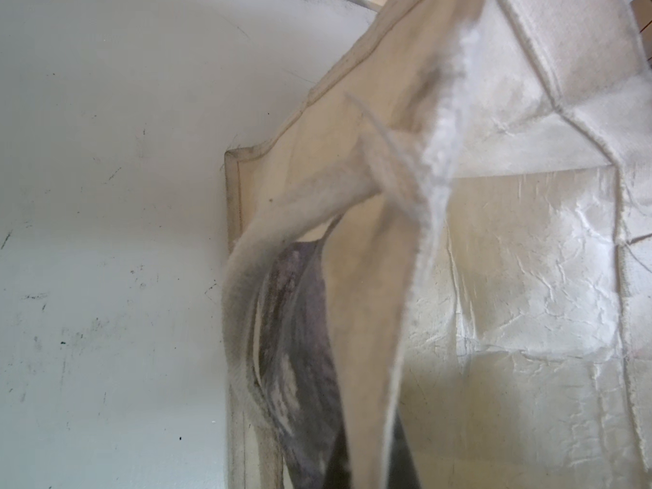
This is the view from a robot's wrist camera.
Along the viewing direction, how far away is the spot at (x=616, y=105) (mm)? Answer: 121
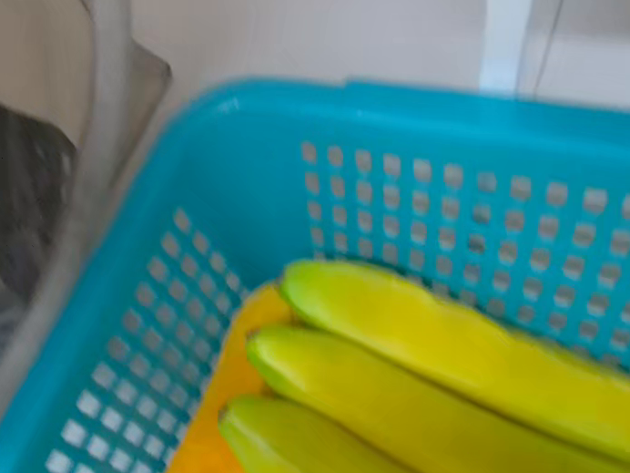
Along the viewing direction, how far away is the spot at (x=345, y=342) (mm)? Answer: 222
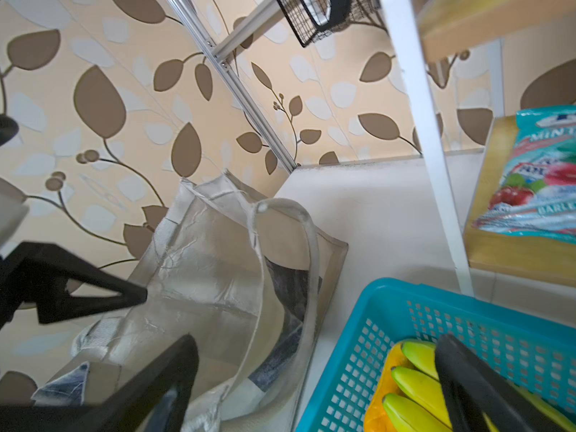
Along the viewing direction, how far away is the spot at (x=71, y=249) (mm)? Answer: 637
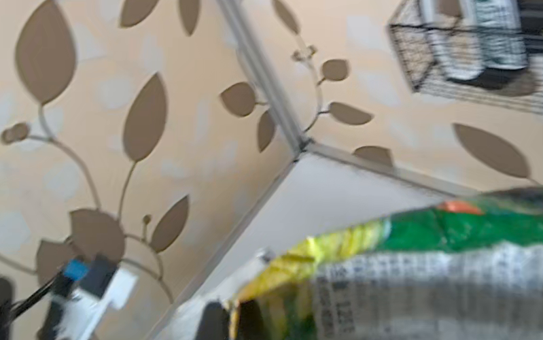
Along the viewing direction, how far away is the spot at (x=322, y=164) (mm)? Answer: 971
